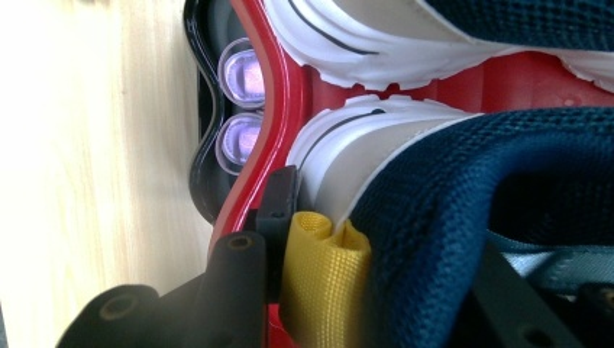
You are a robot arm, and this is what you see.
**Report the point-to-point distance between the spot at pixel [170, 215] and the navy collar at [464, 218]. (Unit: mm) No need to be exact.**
430

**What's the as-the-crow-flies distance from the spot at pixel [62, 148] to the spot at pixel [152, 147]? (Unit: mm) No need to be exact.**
97

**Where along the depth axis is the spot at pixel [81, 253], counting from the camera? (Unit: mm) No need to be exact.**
396

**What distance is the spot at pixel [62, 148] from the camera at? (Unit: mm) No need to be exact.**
370

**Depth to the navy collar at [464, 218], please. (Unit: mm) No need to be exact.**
58

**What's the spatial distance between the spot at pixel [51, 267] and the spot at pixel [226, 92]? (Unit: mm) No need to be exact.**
318

